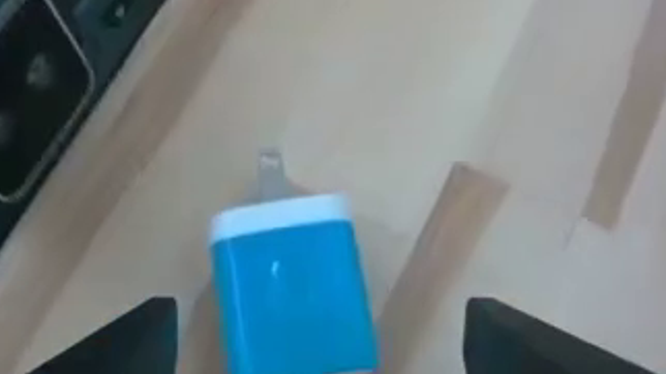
Of the point at (300, 319) and the point at (619, 333), the shallower in depth is the point at (300, 319).
Looking through the camera, the point at (135, 201) is about 18.3 cm away.
The point at (319, 166) is at a depth of 18.9 cm.
